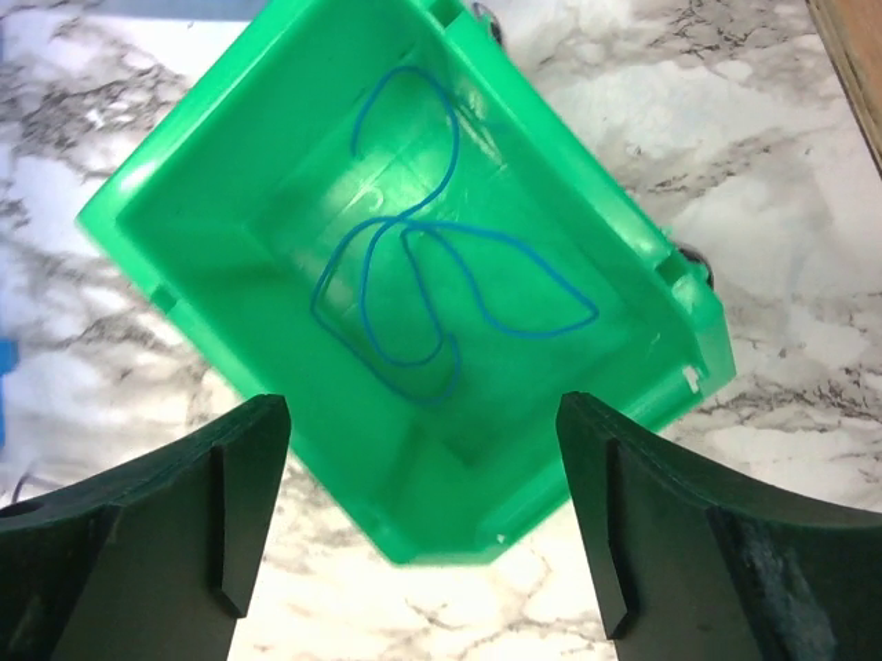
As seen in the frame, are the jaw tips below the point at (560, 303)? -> yes
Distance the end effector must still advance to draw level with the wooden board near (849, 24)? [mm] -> 121 mm
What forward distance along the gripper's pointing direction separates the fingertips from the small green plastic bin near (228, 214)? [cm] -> 8.7 cm
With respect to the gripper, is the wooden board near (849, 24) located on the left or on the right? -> right
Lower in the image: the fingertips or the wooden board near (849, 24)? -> the fingertips
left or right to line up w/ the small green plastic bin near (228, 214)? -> left
